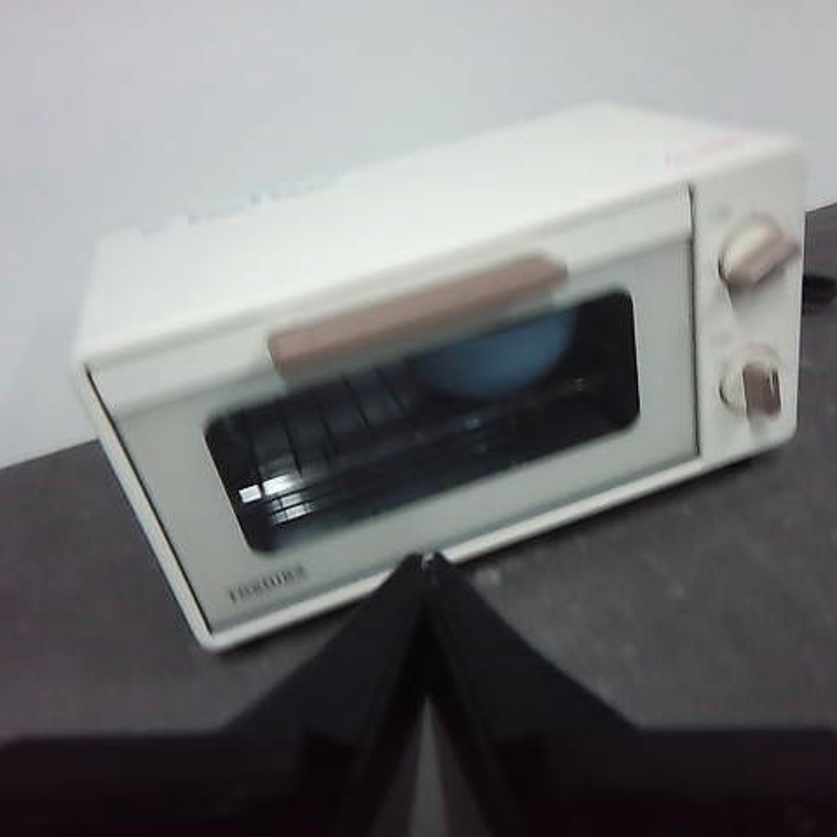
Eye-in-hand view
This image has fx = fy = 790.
Lateral shift needed to align the end effector with the blue bowl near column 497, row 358, in mm?
=> right 37 millimeters
Lateral shift needed to align the end effector with the oven, in mm?
=> right 11 millimeters
From the fingertips, how far forward (along the gripper axis) is the oven, in mm?
=> 262 millimeters
